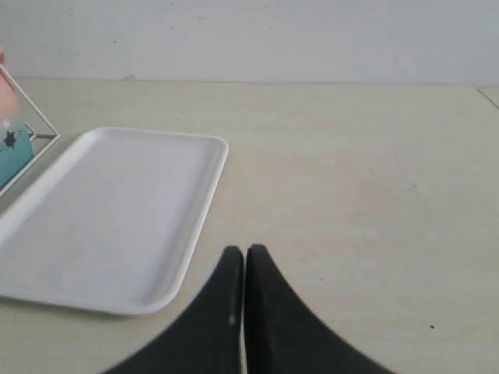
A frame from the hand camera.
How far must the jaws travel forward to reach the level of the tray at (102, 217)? The remaining forward travel before the fingers are even with the tray at (102, 217) is 24.2 centimetres.
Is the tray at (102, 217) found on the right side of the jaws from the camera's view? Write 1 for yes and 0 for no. 0
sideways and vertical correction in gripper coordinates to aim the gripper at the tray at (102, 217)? To line the gripper up with the tray at (102, 217) in its own frame, it should move 14.1 centimetres left and 10.5 centimetres down.
